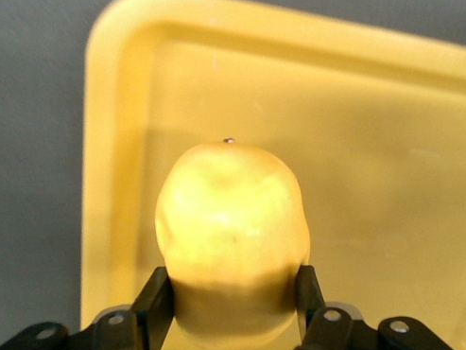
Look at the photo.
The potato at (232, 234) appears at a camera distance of 4.9 in.
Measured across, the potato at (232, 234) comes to 2.3 in.
